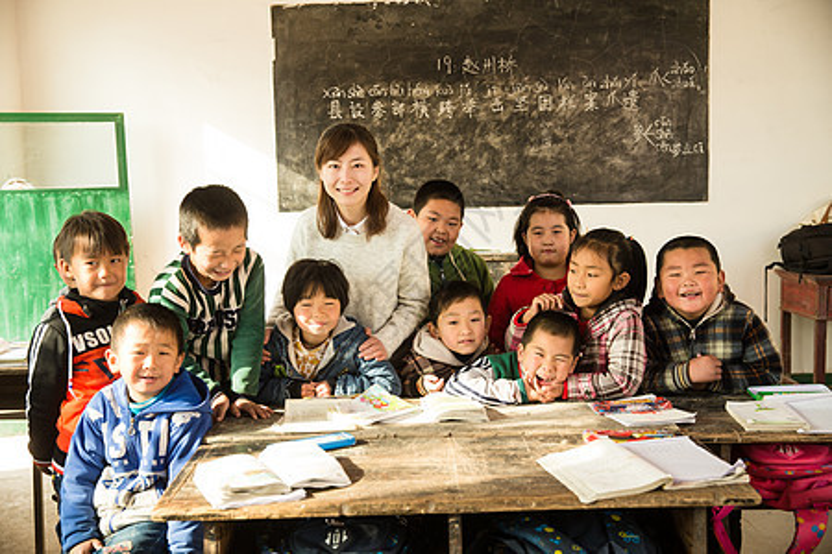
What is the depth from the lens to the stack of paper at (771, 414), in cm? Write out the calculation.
Opposite edges: (725, 405), (808, 428)
True span across the view ≈ 22.3 cm
Span in pixels = √((808 − 725)² + (428 − 405)²) = 86 px
Focal length ≈ 780 px
Depth = focal length × true span / span in pixels = 780 × 22.3 / 86 = 202.3 cm
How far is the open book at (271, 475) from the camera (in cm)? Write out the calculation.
Opposite edges: (199, 490), (338, 460)
True span across the view ≈ 30.0 cm
Span in pixels = √((338 − 199)² + (490 − 460)²) = 142 px
Depth = focal length × true span / span in pixels = 780 × 30.0 / 142 = 164.8 cm
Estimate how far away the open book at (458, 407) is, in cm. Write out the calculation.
Opposite edges: (420, 407), (486, 407)
True span across the view ≈ 17.7 cm
Span in pixels = 486 − 420 = 66 px
Depth = focal length × true span / span in pixels = 780 × 17.7 / 66 = 209.2 cm
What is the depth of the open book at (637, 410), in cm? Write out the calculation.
Opposite edges: (591, 406), (695, 416)
True span across the view ≈ 28.1 cm
Span in pixels = √((695 − 591)² + (416 − 406)²) = 104 px
Depth = focal length × true span / span in pixels = 780 × 28.1 / 104 = 210.8 cm
